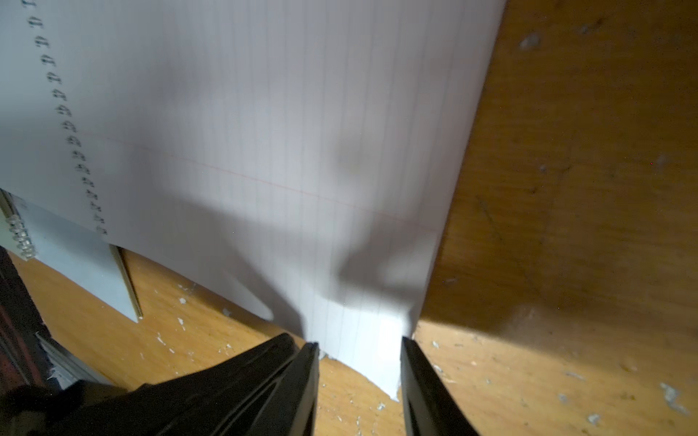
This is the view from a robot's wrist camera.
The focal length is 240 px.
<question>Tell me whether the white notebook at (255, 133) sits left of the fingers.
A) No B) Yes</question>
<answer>B)</answer>
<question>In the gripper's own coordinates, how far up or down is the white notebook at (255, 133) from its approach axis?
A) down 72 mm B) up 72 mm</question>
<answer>B)</answer>
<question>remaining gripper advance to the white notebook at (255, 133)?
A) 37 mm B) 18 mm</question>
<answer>A)</answer>
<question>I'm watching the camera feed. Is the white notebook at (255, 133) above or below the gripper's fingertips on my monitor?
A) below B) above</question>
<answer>B)</answer>
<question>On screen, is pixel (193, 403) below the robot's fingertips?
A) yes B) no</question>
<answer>A)</answer>
